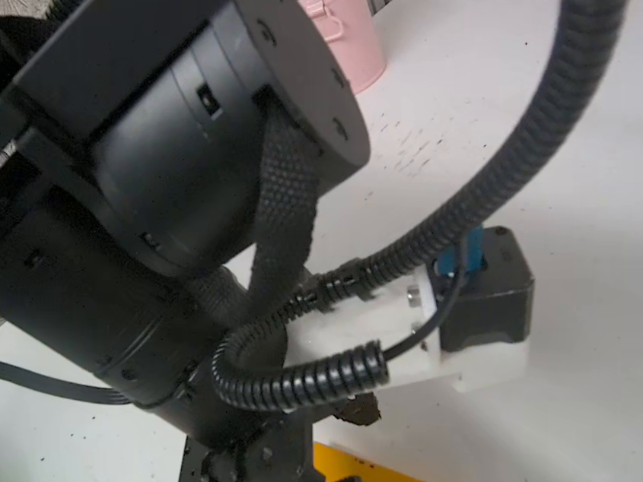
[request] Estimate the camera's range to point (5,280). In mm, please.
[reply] 138mm
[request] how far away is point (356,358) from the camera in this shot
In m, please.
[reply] 0.123m
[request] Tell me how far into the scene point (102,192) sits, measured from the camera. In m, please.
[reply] 0.127m
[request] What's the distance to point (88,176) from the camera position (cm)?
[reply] 12.7cm
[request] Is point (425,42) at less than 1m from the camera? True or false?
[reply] true
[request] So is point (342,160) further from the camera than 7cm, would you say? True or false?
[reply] true
